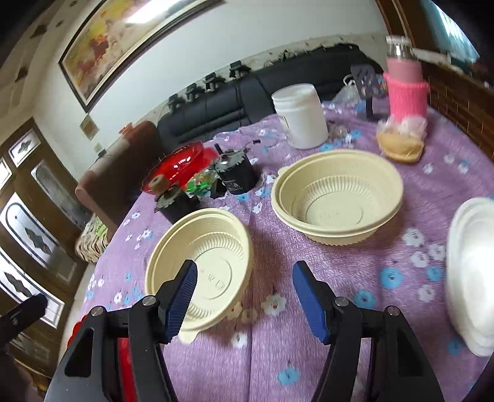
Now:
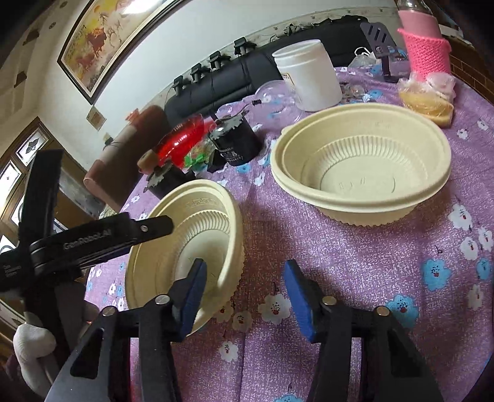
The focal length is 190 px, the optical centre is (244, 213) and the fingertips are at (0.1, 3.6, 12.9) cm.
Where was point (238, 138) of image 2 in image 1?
[239, 172]
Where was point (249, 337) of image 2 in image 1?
[255, 327]
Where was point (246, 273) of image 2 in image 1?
[251, 280]
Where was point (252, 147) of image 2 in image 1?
[250, 180]
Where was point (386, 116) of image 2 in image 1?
[360, 161]
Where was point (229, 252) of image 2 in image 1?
[237, 265]
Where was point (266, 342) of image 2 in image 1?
[269, 330]
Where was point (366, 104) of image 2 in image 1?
[345, 150]
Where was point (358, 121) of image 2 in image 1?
[338, 164]
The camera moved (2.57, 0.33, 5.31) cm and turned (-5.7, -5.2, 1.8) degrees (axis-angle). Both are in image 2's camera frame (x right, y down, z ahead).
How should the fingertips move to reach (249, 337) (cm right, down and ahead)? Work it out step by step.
In image 1: (255, 327)
Lens distortion: significant, but it mostly cancels in the depth
With the camera's turn undone = (255, 327) rotated by (5.7, 5.2, -1.8) degrees = (275, 303)
Disparity in y = 303 - 337 = -34 px
Pixels from centre = 303 - 213 = 90 px
Depth = (focal length * move down - pixels from centre * move ahead) / disparity = (190 * 0.33 - 90 * 5.31) / (-34) = (62.7 - 477.9) / (-34) = -415.2 / (-34) = 12.2 cm
Right of the camera ≈ 0.4 cm
Down from the camera ≈ 9.4 cm
From the fingertips = (right, down, depth) - fingertips = (0.4, 9.4, 12.2) - (0.1, 3.6, 12.9) = (0.3, 5.8, -0.7) cm
If I closed now, would that point be between the fingertips? no
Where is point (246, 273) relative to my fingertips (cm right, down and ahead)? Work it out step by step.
In image 1: (251, 280)
Lens distortion: small
With the camera's turn undone = (251, 280) rotated by (5.7, 5.2, -1.8) degrees = (270, 259)
Disparity in x = 270 - 246 = 24 px
Pixels from centre = 270 - 244 = 26 px
Depth = (focal length * move right - pixels from centre * move ahead) / disparity = (190 * 2.57 - 26 * 5.31) / 24 = (488.3 - 138.06) / 24 = 350.24 / 24 = 14.6 cm
Right of the camera ≈ 0.2 cm
Down from the camera ≈ 4.8 cm
From the fingertips = (right, down, depth) - fingertips = (0.2, 4.8, 14.6) - (0.1, 3.6, 12.9) = (0.1, 1.2, 1.7) cm
If I closed now, would that point be between the fingertips? maybe
